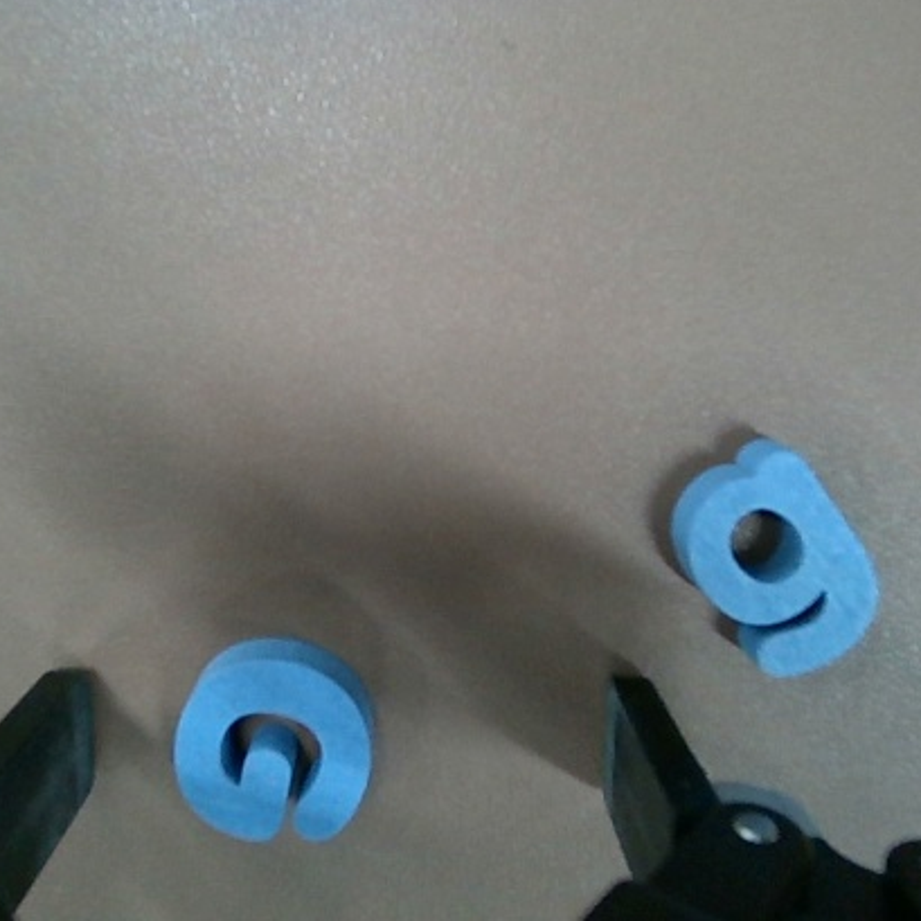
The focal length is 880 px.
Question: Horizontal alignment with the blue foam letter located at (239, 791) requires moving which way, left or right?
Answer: left

